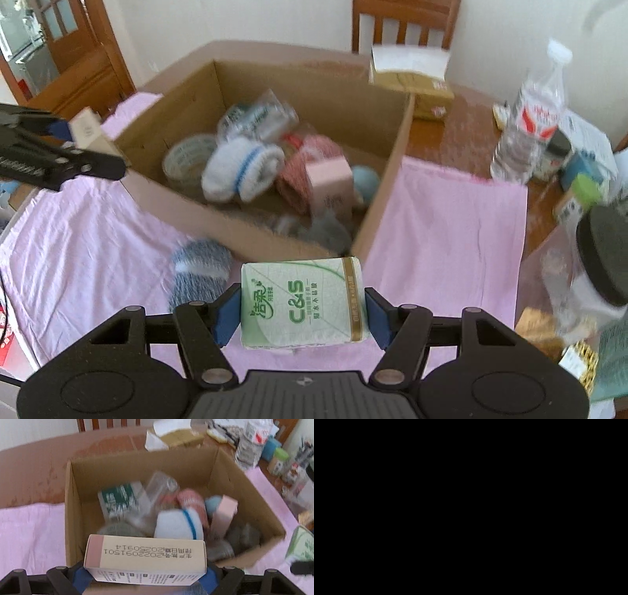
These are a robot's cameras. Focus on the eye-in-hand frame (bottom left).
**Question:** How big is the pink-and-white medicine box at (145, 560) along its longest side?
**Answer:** It's about 8 centimetres long.

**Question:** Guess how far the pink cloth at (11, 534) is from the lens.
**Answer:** About 32 centimetres.

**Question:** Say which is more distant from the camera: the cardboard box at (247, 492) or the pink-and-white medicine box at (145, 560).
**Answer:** Probably the cardboard box.

